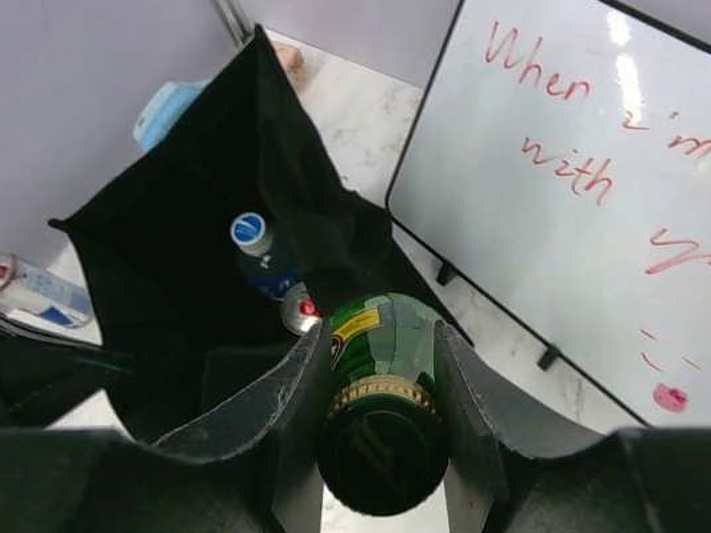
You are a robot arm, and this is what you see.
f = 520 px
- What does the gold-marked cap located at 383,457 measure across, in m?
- 0.027m.
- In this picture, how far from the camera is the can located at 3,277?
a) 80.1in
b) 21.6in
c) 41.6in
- b
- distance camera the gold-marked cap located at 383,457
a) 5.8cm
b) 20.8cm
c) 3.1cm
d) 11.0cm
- d
